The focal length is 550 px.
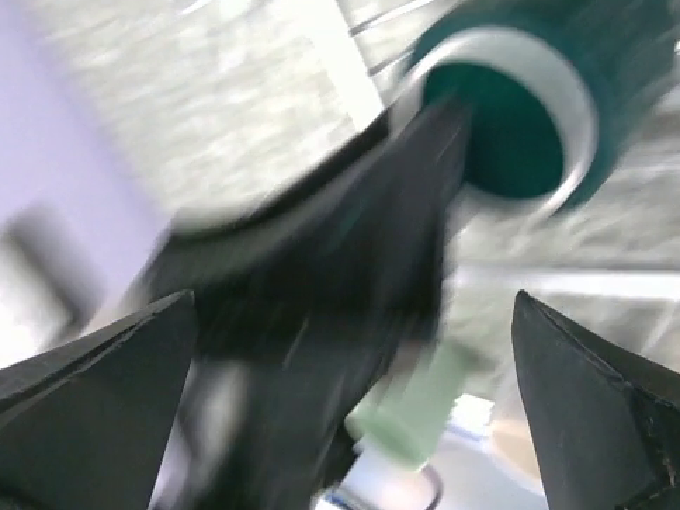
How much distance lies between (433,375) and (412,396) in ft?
0.103

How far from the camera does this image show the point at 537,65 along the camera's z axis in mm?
168

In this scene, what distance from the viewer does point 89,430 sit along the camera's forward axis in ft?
0.325

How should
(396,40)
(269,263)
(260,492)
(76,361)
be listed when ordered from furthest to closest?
(396,40) → (260,492) → (269,263) → (76,361)

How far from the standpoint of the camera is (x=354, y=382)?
0.630ft

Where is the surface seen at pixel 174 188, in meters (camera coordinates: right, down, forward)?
(-0.200, -0.081, 0.680)

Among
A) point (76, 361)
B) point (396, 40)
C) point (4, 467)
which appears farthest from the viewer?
point (396, 40)

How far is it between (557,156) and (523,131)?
0.014 meters

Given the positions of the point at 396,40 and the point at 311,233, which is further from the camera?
the point at 396,40

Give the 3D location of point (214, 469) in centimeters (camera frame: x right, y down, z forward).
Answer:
(-4.4, 7.5, 19.8)

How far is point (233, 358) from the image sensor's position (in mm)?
180

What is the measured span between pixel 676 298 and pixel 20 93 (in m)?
0.690

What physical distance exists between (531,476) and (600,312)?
0.139 m

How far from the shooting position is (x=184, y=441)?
19.6cm

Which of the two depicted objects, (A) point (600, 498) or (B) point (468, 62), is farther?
(B) point (468, 62)

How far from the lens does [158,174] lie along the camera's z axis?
27.07 inches

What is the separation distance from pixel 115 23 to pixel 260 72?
0.185 metres

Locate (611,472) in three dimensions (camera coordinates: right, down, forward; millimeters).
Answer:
(42, 34, 84)

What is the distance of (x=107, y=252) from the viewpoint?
736 millimetres

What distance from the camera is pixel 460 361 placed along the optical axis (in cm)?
51.8

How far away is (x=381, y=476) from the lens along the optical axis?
0.901 meters

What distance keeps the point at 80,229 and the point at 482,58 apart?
0.651 m

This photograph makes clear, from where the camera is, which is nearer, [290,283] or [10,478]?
[10,478]
